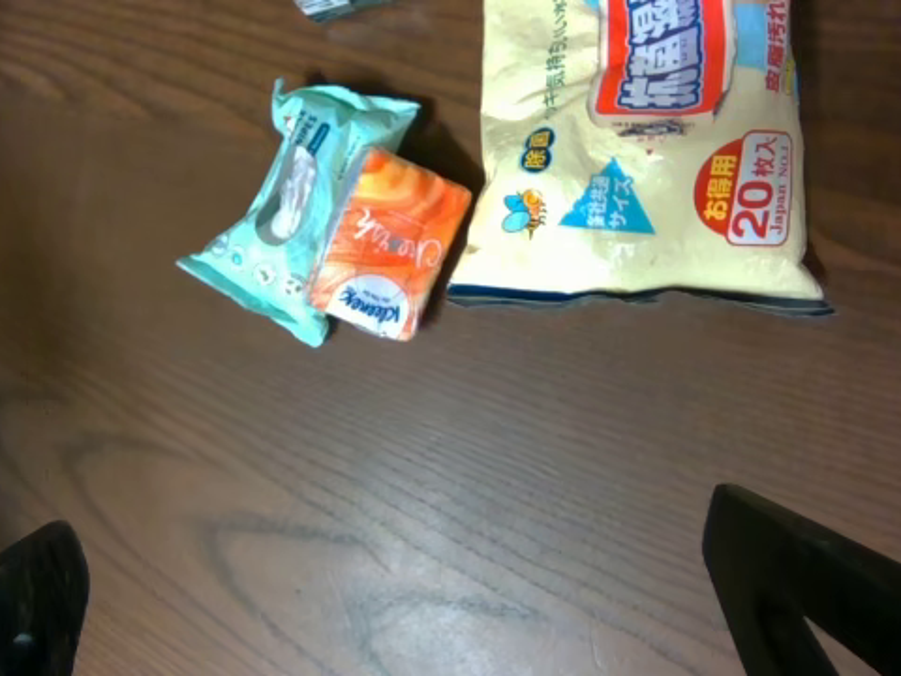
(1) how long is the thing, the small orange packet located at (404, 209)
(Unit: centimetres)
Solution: Roughly 7.2 centimeters
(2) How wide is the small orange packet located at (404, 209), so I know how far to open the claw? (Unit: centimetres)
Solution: Roughly 4.9 centimeters
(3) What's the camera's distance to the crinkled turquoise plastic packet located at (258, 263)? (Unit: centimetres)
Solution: Roughly 28.8 centimeters
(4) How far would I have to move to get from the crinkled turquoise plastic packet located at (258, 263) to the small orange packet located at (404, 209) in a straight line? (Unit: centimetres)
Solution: Roughly 7.7 centimeters
